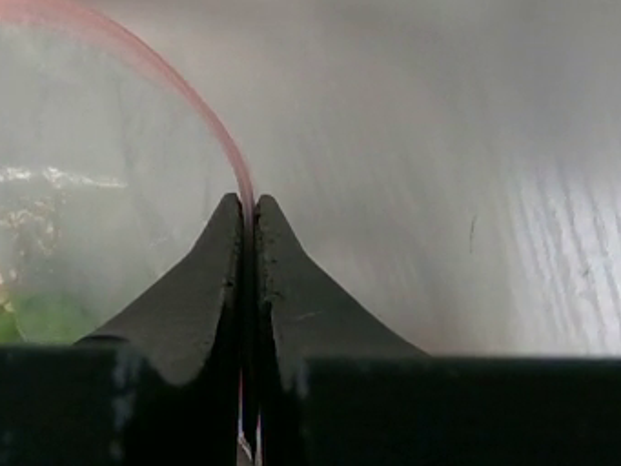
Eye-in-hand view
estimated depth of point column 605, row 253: 0.202 m
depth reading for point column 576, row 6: 0.186 m
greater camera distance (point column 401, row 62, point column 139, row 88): point column 139, row 88
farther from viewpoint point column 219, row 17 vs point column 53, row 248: point column 53, row 248
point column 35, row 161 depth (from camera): 0.293 m
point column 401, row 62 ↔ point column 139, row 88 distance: 0.104 m
